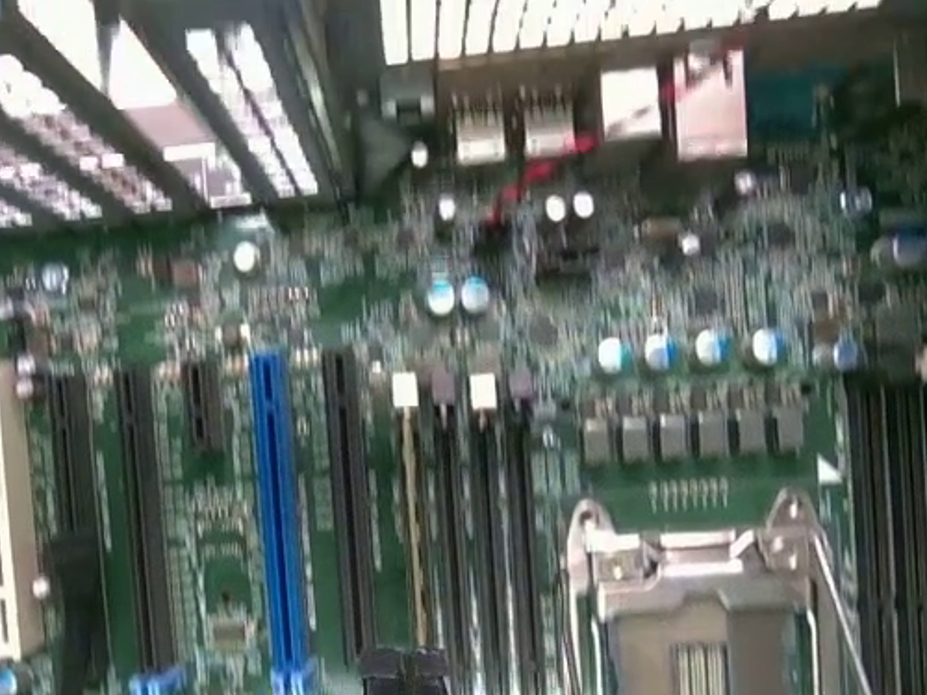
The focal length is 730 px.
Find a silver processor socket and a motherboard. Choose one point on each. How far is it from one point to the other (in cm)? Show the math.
Silver processor socket: pixel (705, 653), depth ≈ 20.4 cm
Motherboard: pixel (529, 436), depth ≈ 20.5 cm
Gap in the image plane ≈ 7.9 cm
Depth gap = 20.5 - 20.4 = 0.1 cm
Total distance = √(gap in the image plane² + depth gap²) = √(7.9² + 0.1²) = 7.9 cm
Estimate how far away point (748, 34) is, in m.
0.170
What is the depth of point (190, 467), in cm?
21.8
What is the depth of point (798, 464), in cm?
20.3
